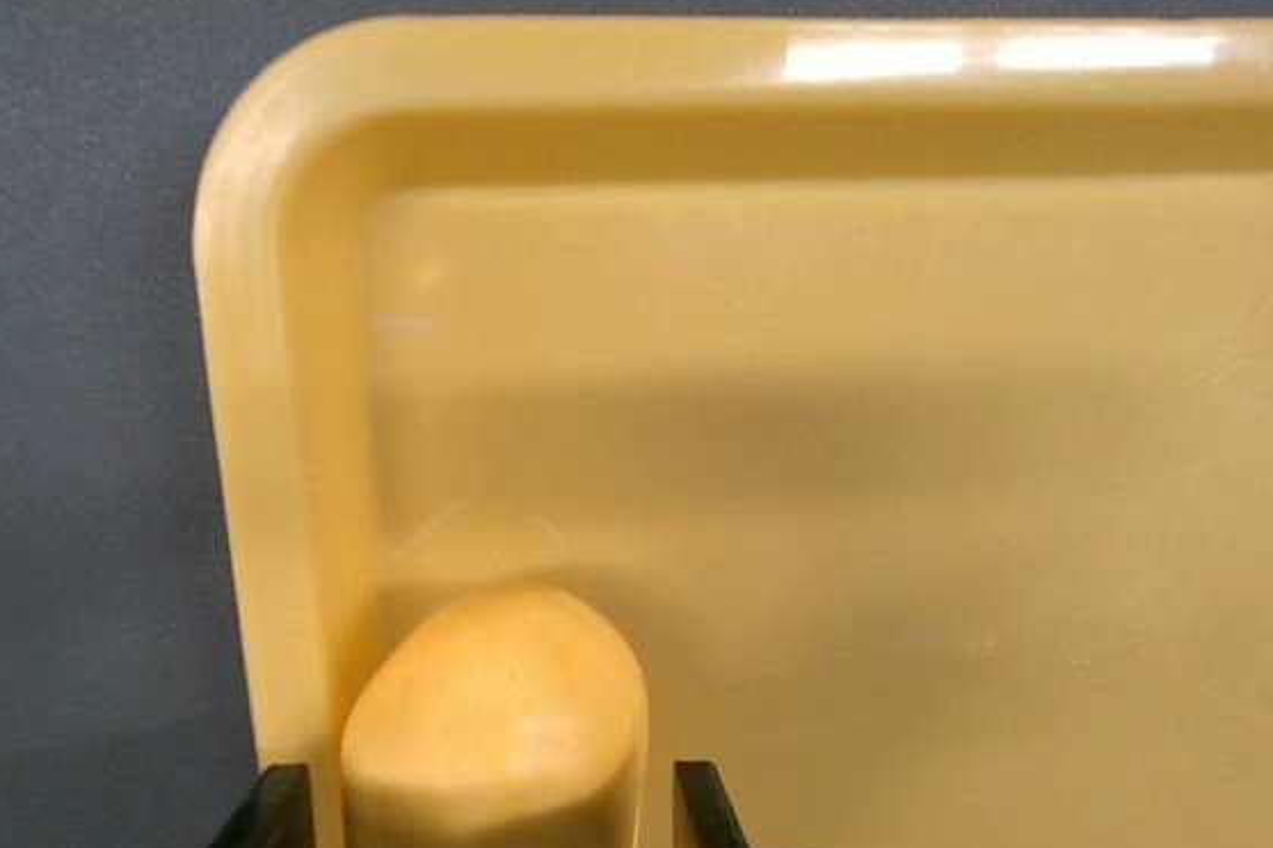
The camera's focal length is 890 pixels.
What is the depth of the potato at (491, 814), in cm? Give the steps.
Physical size ≈ 5.3 cm
Edge pixels: (343, 814), (641, 814)
Size in the image = 641 - 343 = 298 px
Distance from the camera = focal length × physical size / size in the image = 890 × 5.3 / 298 = 15.8 cm
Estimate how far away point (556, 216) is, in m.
0.178
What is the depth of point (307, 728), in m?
0.168
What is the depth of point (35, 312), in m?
0.171
